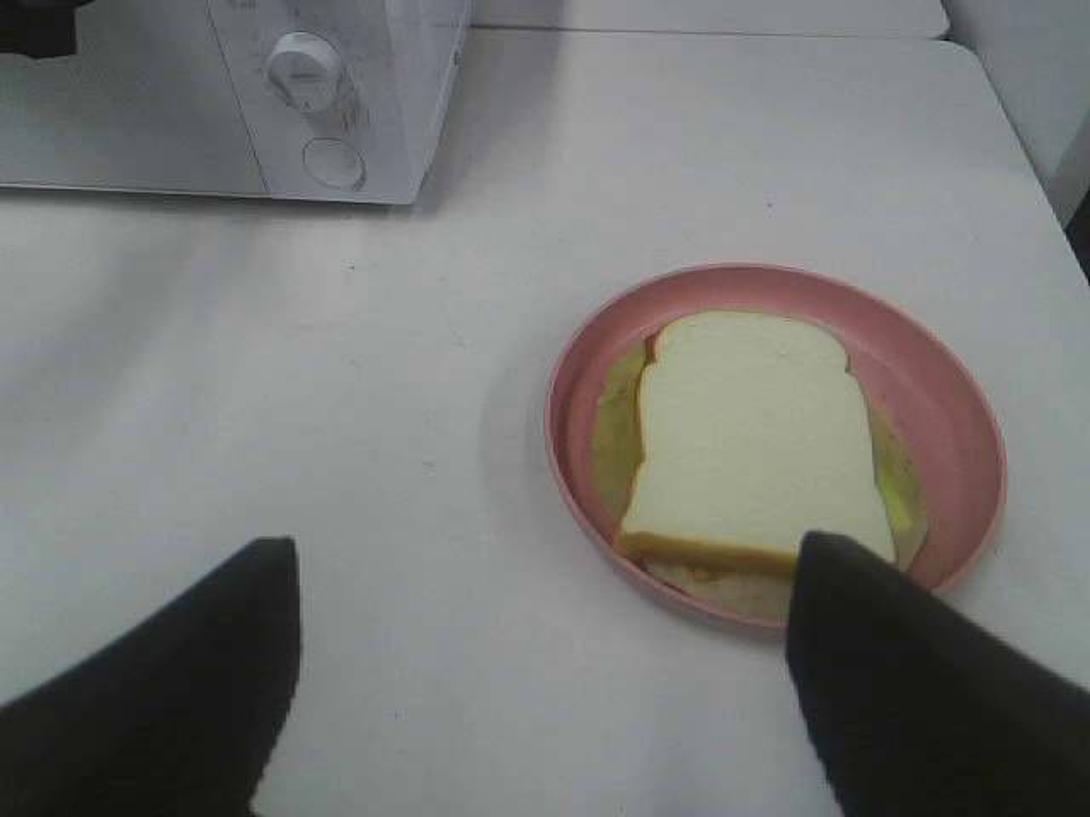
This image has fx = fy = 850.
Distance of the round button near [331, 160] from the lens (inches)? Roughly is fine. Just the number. 20
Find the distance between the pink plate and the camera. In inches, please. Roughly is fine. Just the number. 17
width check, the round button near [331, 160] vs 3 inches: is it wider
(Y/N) N
